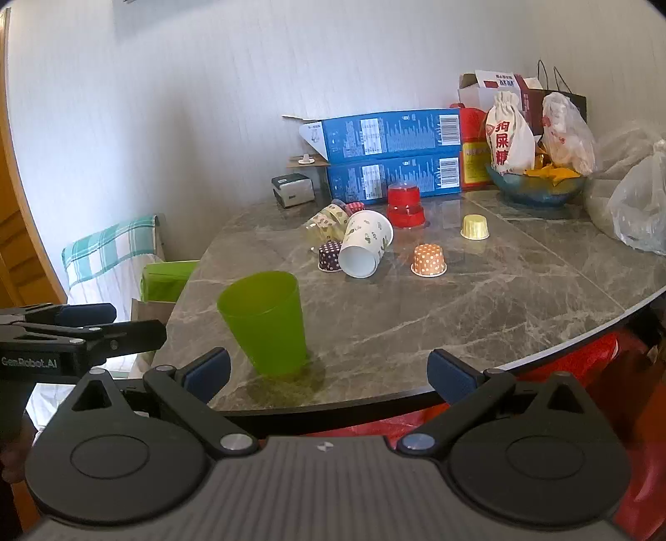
1. open gripper how much for the green cup at [264, 323]?
about 6.5 cm
2. how long is the green cup at [264, 323]
about 10.1 cm
